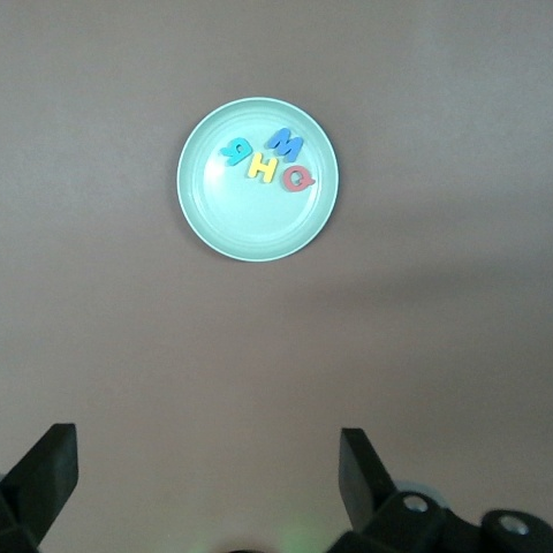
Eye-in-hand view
distance camera to the mint green plate (millimeters): 583
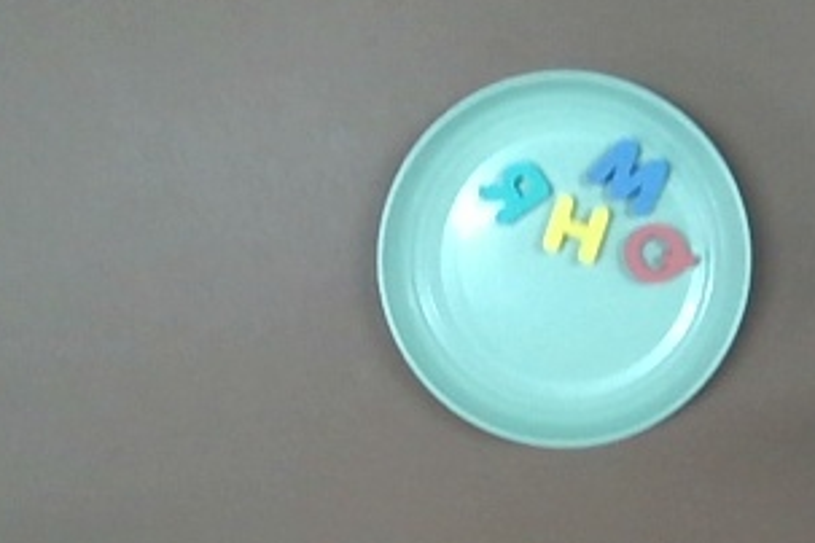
distance camera to the mint green plate (millimeters): 584
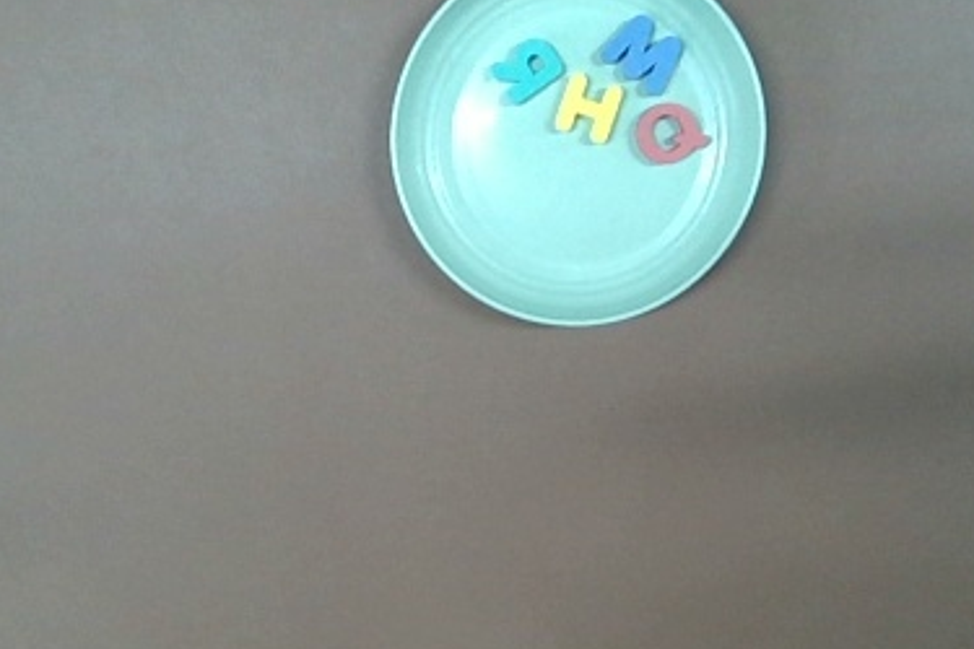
distance camera to the mint green plate (millimeters): 568
